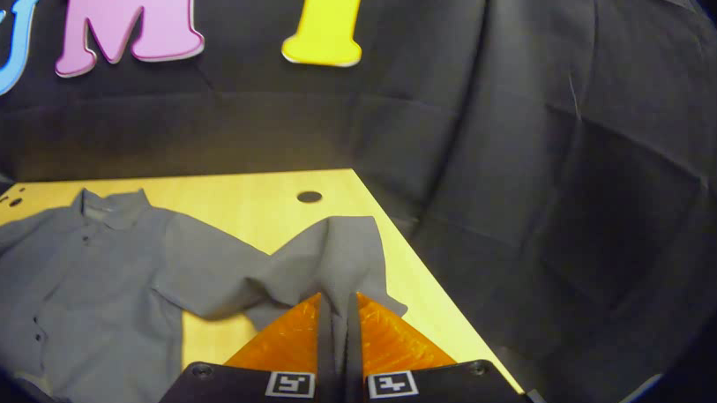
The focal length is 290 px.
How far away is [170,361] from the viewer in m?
0.209

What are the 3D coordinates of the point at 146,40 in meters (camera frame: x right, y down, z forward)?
(-0.392, -0.333, 0.331)

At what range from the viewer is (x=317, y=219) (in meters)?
0.527

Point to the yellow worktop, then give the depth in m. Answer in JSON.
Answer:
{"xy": [264, 204], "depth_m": 0.552}

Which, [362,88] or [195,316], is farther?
[362,88]

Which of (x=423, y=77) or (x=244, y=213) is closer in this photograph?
(x=244, y=213)

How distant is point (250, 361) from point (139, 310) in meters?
0.292

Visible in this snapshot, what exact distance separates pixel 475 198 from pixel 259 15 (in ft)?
2.116

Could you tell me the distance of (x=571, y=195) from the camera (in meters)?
0.473

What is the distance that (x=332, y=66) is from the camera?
0.520m

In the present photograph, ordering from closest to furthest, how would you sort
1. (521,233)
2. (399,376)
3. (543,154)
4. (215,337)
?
(399,376)
(215,337)
(543,154)
(521,233)

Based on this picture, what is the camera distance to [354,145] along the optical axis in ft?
2.260

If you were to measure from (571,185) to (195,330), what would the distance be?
70.0 cm

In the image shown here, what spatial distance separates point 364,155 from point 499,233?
40.5 centimetres

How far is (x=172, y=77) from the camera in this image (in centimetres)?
41.5

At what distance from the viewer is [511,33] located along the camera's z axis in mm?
464

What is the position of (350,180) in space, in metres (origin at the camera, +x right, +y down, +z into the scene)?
(-0.019, -0.058, 0.691)

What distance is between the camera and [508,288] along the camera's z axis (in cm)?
60.5
